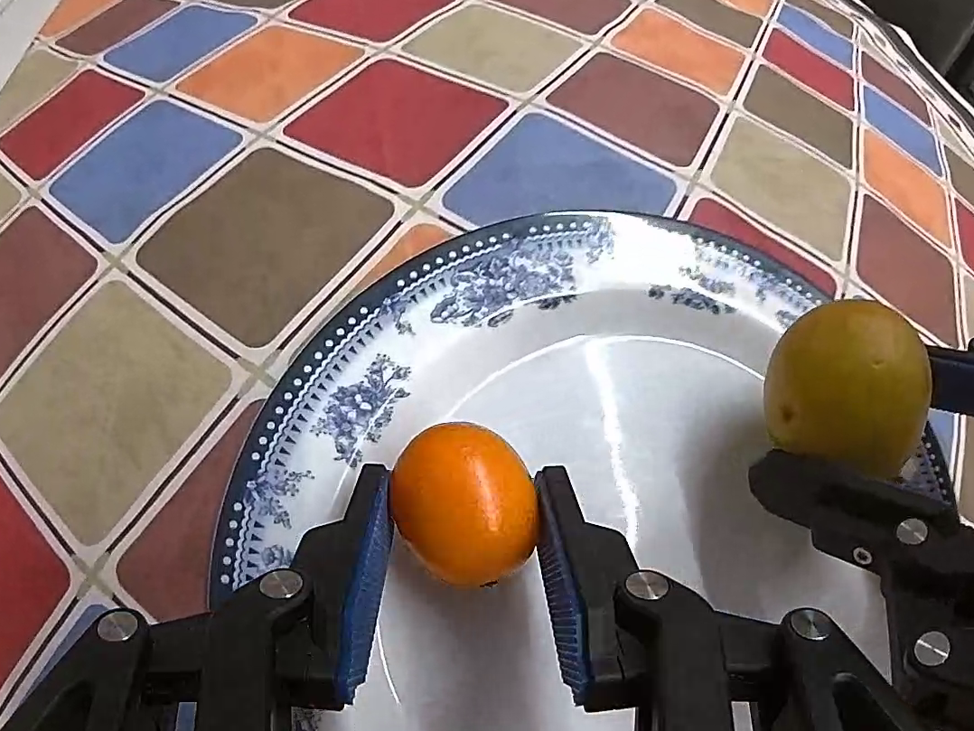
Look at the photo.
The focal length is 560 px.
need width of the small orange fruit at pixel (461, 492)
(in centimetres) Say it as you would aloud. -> Three centimetres
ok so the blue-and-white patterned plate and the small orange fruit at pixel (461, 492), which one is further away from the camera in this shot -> The blue-and-white patterned plate
